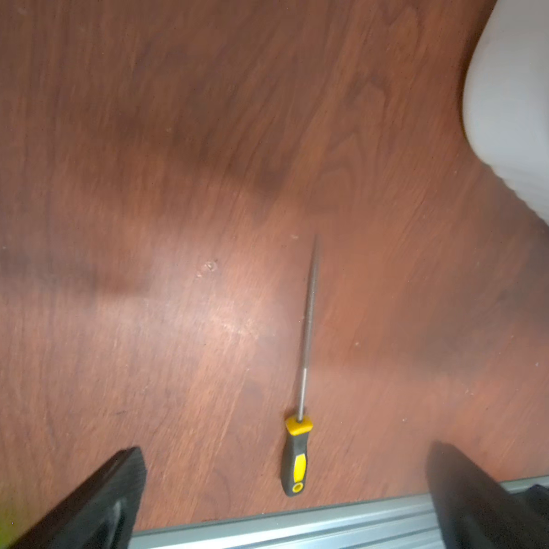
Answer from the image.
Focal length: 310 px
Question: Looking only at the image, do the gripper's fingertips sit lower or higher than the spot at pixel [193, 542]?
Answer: higher

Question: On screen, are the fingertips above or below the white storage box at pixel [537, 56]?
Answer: below

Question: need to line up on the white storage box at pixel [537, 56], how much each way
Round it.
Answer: 10 centimetres right, 11 centimetres up

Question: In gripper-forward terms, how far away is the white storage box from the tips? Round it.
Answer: ~9 centimetres

